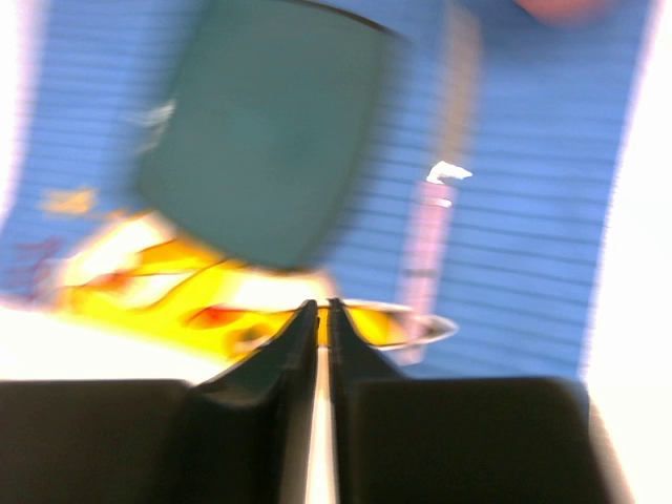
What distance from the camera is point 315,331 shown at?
0.372 ft

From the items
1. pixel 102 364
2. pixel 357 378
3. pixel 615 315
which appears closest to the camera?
pixel 357 378

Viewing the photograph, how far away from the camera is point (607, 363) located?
9.25 inches

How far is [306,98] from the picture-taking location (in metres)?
0.30

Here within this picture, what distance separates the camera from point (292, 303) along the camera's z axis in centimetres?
29.0

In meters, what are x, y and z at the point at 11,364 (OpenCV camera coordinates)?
(-0.291, 0.098, 0.366)

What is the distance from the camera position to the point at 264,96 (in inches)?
11.95

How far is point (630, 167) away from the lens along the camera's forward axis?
0.774ft

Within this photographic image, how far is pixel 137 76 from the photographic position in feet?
1.14

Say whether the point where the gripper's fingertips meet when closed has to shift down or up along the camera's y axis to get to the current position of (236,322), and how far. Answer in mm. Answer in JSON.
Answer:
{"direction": "down", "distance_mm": 30}

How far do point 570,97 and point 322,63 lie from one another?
0.538 feet

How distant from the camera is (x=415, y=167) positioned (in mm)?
273

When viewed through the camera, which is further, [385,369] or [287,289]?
[287,289]

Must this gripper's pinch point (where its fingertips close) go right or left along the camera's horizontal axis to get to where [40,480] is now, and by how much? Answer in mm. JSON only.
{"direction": "left", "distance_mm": 16}

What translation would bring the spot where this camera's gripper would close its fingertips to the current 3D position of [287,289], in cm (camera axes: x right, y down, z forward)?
(-3.1, 0.5, 14.4)

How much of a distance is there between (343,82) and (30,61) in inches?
12.28

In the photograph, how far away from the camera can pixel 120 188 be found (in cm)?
34.3

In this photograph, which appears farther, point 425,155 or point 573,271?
point 425,155

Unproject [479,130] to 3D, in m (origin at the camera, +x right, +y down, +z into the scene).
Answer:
(0.090, -0.079, 0.263)

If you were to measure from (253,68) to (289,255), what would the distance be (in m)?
0.14

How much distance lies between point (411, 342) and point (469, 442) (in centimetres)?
24.1

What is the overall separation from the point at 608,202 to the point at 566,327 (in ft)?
0.25

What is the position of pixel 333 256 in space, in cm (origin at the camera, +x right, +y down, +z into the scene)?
(-0.3, 0.1, 28.6)

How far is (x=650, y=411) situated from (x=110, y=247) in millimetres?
390

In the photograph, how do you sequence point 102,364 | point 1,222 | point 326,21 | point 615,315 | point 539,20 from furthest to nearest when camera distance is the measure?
point 1,222, point 102,364, point 326,21, point 539,20, point 615,315

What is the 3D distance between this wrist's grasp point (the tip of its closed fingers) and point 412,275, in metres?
0.13
